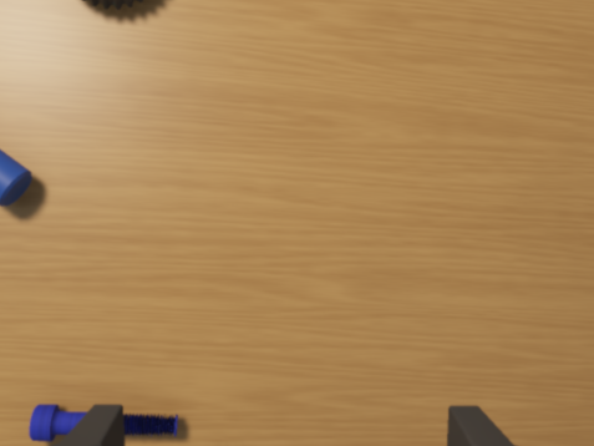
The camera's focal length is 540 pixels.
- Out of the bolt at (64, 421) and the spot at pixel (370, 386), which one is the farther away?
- The spot at pixel (370, 386)
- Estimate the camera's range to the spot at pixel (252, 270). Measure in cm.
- 21.2 cm
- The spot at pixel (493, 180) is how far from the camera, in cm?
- 23.0 cm
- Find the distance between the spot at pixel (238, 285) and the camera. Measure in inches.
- 8.3 in
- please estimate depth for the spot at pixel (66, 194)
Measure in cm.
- 20.1 cm
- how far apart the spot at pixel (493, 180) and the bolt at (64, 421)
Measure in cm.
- 19.1 cm
